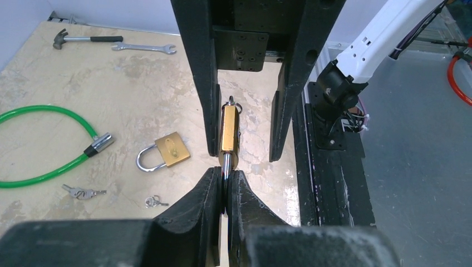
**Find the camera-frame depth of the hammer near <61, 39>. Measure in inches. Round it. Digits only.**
25

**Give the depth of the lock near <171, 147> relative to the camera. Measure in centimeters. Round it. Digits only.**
49

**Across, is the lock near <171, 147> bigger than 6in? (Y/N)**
N

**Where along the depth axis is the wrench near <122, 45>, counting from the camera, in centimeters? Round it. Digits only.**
65

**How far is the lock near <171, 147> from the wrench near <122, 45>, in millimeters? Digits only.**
357

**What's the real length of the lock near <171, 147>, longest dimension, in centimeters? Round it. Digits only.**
10

